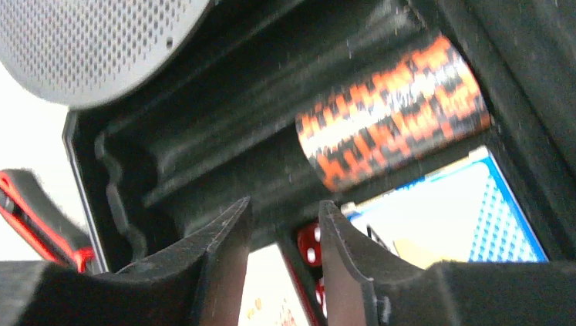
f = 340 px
Does point (328, 254) or point (164, 51) sit farther from the camera?

Point (164, 51)

Does point (496, 21) or point (244, 220) sit farther from the camera?

Point (244, 220)

Does point (76, 145) or point (317, 215) sit farther from the camera?

Point (76, 145)

